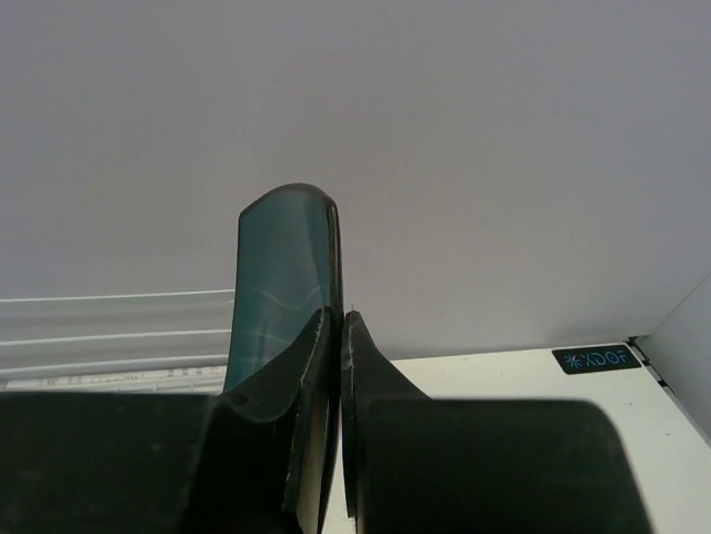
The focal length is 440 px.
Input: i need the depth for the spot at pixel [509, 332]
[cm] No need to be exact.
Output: About 48 cm from the camera.
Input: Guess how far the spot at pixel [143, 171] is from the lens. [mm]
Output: The depth is 273 mm.
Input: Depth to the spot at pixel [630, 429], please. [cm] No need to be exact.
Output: About 44 cm from the camera.
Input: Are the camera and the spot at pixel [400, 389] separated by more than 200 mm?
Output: No.
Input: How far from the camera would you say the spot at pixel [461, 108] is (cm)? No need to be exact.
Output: Roughly 29 cm from the viewpoint.
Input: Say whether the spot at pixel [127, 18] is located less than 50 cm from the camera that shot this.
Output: Yes.
